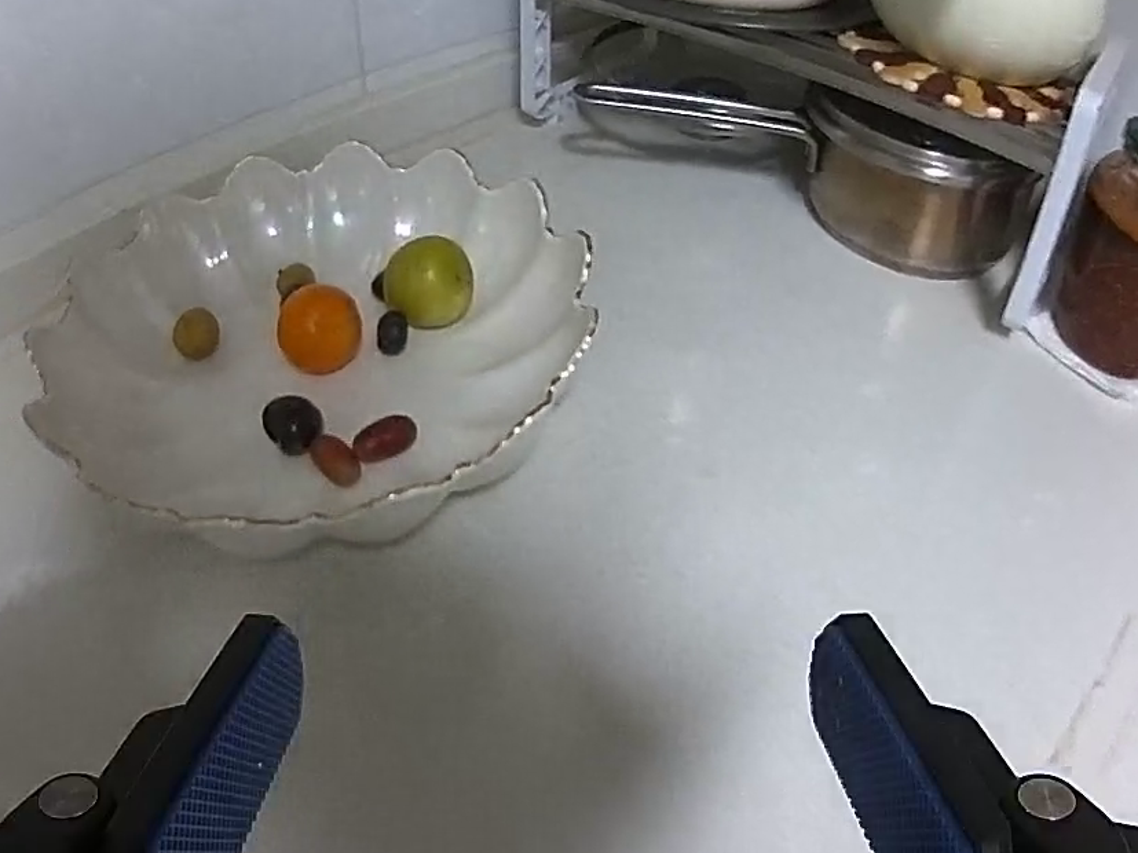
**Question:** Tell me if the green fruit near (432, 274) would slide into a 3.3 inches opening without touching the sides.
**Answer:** yep

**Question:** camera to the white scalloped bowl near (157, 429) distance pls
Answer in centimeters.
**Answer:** About 39.8 centimeters.

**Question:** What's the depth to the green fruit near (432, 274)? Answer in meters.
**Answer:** Depth: 0.433 meters.

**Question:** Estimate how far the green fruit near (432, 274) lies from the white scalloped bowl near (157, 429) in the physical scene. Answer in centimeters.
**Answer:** That's roughly 16.4 centimeters.

